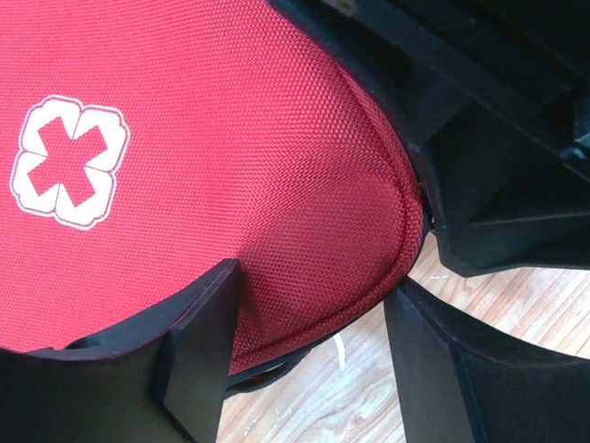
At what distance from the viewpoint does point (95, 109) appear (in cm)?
16.8

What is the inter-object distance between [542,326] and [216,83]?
0.181 m

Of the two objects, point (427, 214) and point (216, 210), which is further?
point (216, 210)

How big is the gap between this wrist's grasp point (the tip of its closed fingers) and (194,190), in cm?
5.5

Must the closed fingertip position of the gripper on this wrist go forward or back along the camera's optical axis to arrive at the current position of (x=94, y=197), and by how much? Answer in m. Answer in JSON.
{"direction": "forward", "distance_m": 0.021}

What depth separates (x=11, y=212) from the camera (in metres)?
0.188

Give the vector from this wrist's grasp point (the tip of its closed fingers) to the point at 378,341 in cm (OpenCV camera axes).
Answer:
(3.8, 4.4, 6.2)

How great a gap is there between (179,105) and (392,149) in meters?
0.084

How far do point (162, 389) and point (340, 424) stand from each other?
172 mm

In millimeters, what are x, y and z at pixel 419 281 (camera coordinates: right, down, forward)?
(65, 31, 204)

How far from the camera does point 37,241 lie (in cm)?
18.2

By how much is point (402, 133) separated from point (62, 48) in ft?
0.534

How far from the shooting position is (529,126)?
0.196 ft

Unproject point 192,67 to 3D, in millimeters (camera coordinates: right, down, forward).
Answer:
(-38, -57, 150)

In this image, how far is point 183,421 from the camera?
8.6 cm

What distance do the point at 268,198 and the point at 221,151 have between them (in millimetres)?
26

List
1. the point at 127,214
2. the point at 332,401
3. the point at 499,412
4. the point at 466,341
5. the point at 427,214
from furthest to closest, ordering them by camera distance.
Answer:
the point at 332,401 → the point at 127,214 → the point at 427,214 → the point at 466,341 → the point at 499,412

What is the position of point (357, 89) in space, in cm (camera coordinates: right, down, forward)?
(1.9, -4.1, 12.3)

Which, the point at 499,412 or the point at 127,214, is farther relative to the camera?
the point at 127,214

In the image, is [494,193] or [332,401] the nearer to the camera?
[494,193]

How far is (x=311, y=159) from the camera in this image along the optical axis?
5.15 inches

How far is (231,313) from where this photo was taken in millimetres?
130

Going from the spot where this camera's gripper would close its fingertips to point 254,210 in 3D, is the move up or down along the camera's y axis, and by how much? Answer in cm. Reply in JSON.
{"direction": "up", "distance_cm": 2.4}

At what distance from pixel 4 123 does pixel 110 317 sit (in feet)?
0.340

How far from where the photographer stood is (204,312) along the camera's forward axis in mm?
100

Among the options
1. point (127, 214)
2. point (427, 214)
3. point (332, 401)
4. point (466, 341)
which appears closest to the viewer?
point (466, 341)

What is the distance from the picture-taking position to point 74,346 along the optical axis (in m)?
0.075
